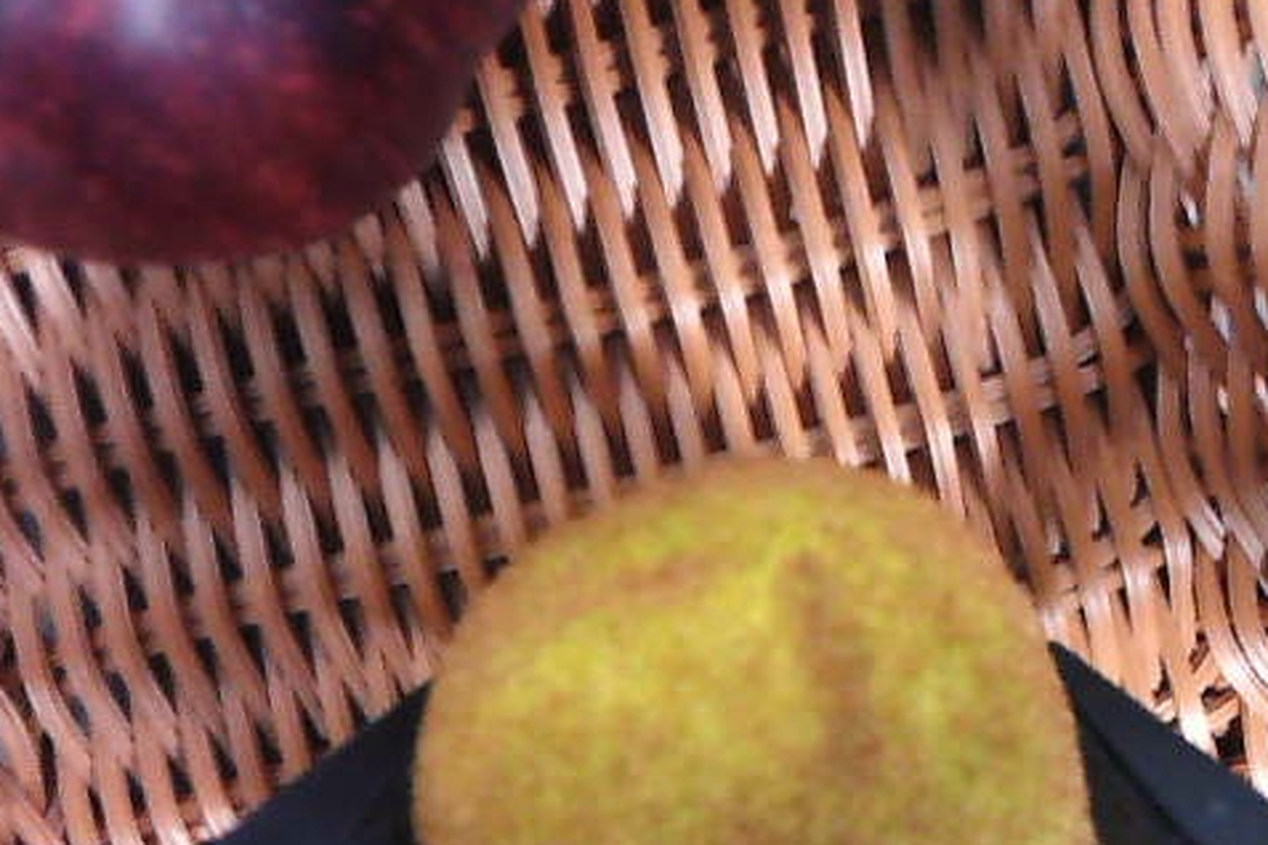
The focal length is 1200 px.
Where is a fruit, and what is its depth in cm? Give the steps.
Pixel: (750, 771)
Edge pixels: (421, 746), (1075, 746)
Span in pixels = 1075 - 421 = 654 px
Actual span ≈ 5.0 cm
Distance from the camera = focal length · actual span / span in pixels = 1200 · 5.0 / 654 = 9.2 cm
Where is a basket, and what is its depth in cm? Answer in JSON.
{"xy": [1128, 192], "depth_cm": 12.4}
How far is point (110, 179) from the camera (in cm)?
7.6
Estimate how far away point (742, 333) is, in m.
0.129
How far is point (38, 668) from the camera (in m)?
0.131
